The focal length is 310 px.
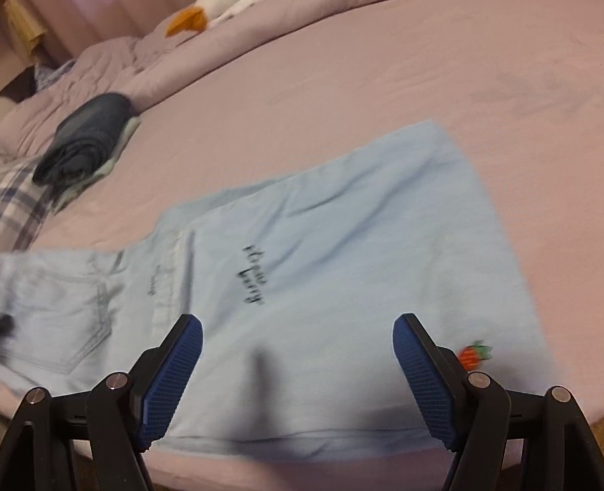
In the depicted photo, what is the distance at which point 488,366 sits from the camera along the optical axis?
11.0cm

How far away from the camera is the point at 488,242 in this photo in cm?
14.5

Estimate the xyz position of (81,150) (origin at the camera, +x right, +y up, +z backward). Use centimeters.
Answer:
(-40.2, 17.0, -44.5)

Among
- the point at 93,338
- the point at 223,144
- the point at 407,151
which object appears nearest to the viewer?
the point at 407,151

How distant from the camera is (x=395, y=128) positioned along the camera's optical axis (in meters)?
0.224

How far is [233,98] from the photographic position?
403 mm

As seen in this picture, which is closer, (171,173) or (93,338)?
(93,338)

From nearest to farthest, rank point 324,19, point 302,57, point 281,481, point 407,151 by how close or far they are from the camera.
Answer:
point 281,481
point 407,151
point 302,57
point 324,19

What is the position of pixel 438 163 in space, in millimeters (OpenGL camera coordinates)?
(84, 50, -174)

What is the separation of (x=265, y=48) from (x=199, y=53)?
143mm

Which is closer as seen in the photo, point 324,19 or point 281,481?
point 281,481

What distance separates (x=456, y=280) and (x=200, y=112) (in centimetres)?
42.9

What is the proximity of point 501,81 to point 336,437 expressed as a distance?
0.293m

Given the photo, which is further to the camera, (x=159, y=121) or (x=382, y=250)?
(x=159, y=121)

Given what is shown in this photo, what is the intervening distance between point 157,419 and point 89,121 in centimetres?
61.0

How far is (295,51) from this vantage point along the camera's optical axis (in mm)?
418

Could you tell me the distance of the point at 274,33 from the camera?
494 mm

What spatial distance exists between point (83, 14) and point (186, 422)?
5.641 ft

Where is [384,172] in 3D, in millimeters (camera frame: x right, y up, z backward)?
(46, 41, -169)

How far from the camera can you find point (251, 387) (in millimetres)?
158

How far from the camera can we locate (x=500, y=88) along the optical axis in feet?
0.659

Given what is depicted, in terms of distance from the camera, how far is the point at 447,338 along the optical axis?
0.127 meters

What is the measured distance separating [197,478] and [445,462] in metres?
0.134
